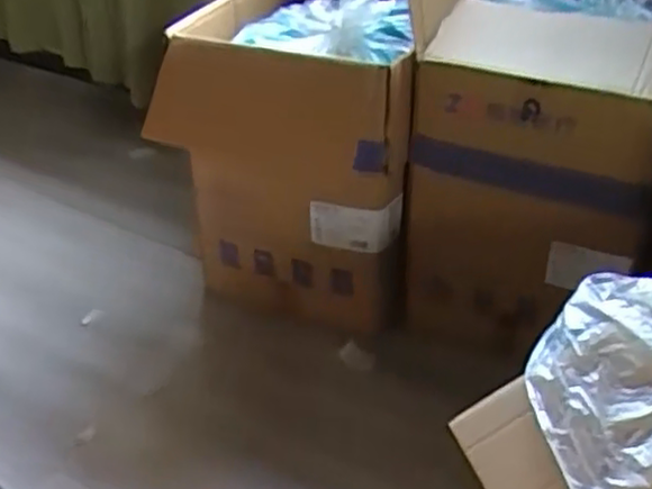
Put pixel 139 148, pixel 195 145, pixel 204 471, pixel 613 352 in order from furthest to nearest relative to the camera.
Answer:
pixel 139 148
pixel 195 145
pixel 204 471
pixel 613 352

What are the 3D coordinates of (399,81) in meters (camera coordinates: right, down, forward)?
(0.124, -0.276, 1.304)

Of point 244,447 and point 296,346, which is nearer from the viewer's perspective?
point 244,447

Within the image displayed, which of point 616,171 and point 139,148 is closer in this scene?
point 616,171

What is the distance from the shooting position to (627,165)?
4.305ft

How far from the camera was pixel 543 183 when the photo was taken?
1.350 meters

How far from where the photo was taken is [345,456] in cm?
139.3

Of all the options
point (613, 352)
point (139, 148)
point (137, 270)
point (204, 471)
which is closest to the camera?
point (613, 352)

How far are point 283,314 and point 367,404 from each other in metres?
0.246

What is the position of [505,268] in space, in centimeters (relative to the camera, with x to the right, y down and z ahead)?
(32.4, 4.3, 140.1)

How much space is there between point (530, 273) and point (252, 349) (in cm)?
53.8

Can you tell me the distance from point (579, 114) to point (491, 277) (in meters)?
0.343

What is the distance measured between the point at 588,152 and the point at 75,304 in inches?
41.30

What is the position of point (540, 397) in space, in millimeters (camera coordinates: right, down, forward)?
(188, 134, 683)

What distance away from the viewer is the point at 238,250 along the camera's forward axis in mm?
1595

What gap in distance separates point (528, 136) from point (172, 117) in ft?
2.107

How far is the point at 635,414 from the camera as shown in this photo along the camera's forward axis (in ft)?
2.085

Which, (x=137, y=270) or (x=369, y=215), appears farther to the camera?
(x=137, y=270)

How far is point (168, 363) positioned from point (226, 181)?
36.9 centimetres

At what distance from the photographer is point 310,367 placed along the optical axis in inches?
58.72

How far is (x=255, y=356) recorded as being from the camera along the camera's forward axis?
1.483 m

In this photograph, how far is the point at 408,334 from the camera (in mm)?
1490

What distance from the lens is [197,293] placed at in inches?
63.47
